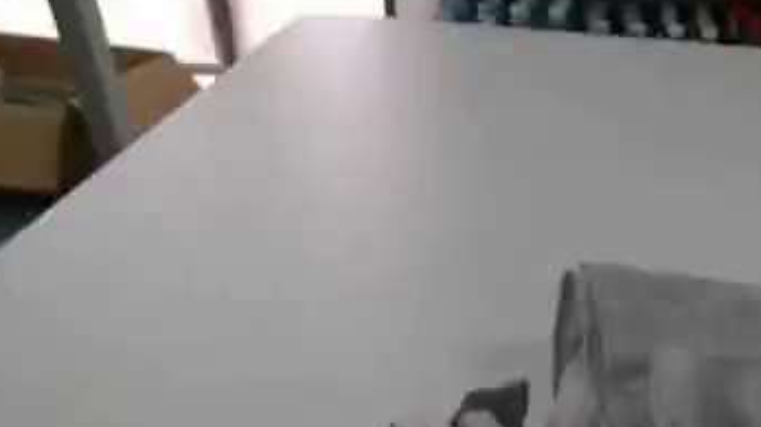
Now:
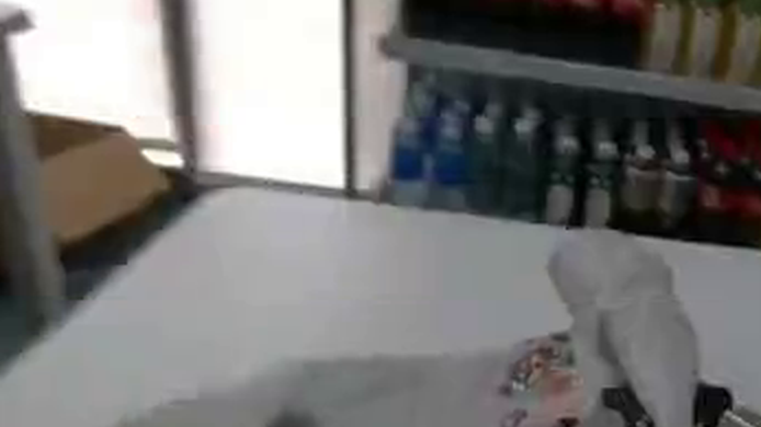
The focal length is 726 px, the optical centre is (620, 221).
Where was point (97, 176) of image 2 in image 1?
[151, 95]
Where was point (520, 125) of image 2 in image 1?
[554, 10]
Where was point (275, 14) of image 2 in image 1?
out of view
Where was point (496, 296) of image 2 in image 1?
[565, 81]
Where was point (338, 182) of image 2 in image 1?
hidden
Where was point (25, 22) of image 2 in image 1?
out of view
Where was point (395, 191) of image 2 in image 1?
hidden
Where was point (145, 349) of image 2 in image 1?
[277, 112]
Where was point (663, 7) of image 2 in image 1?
out of view
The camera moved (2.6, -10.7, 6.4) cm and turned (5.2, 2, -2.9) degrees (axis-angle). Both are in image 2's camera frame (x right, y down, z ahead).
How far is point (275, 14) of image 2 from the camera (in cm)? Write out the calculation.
In image 1: out of view, so can't triangulate
Depth ≈ 181.0 cm
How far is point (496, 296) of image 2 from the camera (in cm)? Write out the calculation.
In image 1: (565, 81)
Lens distortion: small
Without the rotation = (565, 81) rotated by (-5.2, -2, 2.9) degrees = (546, 145)
Parallax in y = 145 - 296 = -151 px
Pixels from centre = 145 - 221 = -76 px
Depth = (focal length × move down - pixels from centre × move ahead) / parallax = (726 × (-10.7) - (-76) × 6.4) / (-151) = (-7768.2 - (-486.4)) / (-151) = -7281.8 / (-151) = 48.2 cm
